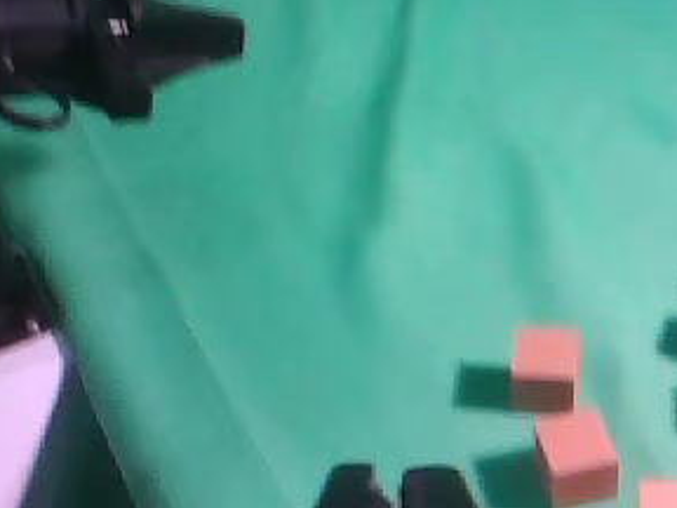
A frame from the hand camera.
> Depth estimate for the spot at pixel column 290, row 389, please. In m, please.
0.581 metres
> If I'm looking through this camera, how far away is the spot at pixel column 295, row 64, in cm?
81.2 centimetres
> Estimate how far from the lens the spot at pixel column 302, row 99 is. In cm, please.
77.7 centimetres
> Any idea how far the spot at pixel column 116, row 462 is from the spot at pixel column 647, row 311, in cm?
27.4 centimetres
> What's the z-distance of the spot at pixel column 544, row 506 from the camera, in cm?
50.3 centimetres
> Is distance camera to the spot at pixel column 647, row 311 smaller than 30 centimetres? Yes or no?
no
